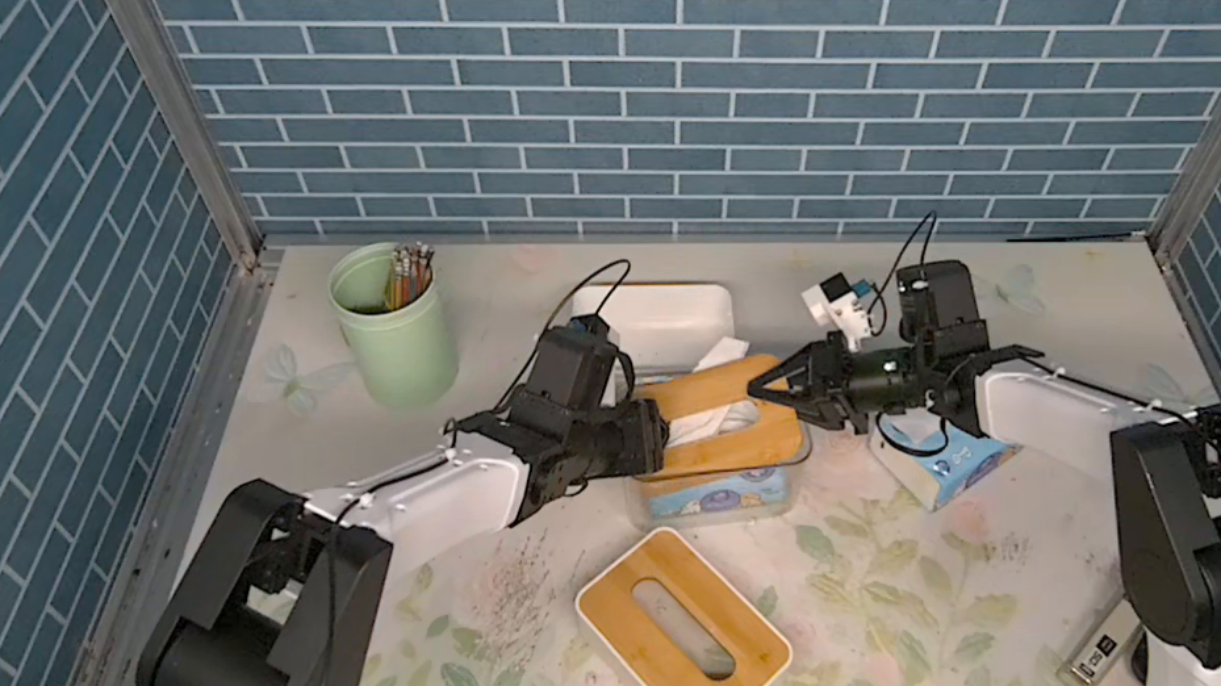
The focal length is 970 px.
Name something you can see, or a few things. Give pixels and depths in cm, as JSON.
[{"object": "bundle of coloured pencils", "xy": [410, 266], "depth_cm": 95.8}]
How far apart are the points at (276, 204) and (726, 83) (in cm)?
58.9
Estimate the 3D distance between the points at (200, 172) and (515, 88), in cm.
40.0
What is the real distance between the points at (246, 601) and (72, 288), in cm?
53.5
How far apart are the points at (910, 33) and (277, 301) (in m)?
0.80
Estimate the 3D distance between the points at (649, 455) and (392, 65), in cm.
53.7
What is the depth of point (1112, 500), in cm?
58.3
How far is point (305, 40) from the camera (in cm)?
104.6
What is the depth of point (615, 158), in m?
1.17
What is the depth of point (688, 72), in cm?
108.2
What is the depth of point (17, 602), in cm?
83.5
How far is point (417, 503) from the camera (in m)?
0.57
